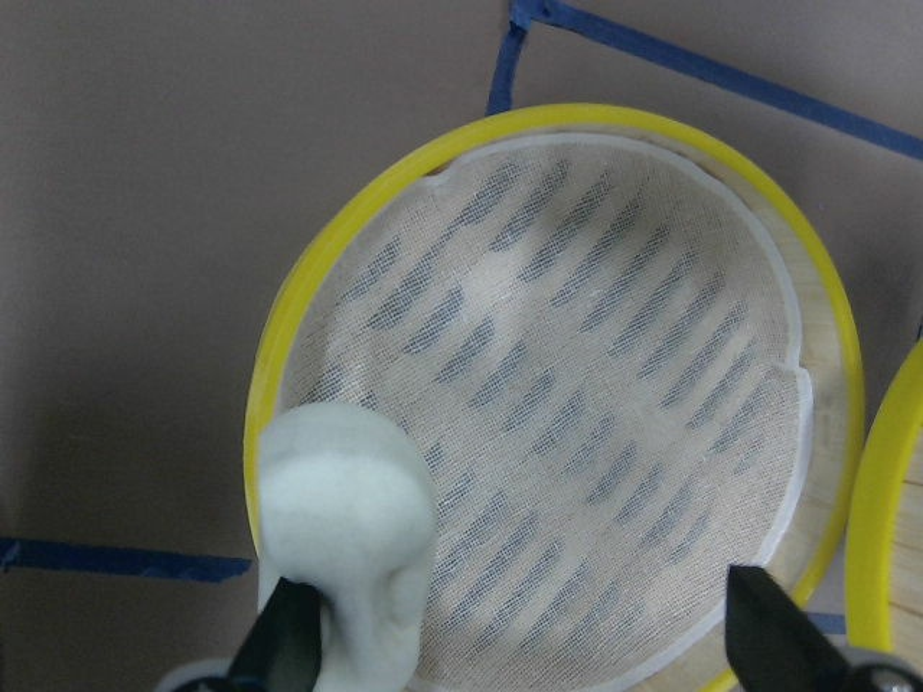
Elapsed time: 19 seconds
To line the hand up with the spot at <346, 532>, how far left or right, and how far up or down?
left by 0.040 m, up by 0.016 m

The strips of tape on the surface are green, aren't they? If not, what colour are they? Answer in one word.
Blue

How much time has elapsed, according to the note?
The elapsed time is 19 seconds.

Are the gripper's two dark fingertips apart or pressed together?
Spread apart

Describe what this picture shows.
A gripper with dark fingertips is over a round, yellow-rimmed container lined with pale striped mesh cloth, with a blurry white rounded object at the left, part of a similar rim at the right, and blue tape on a grey surface.

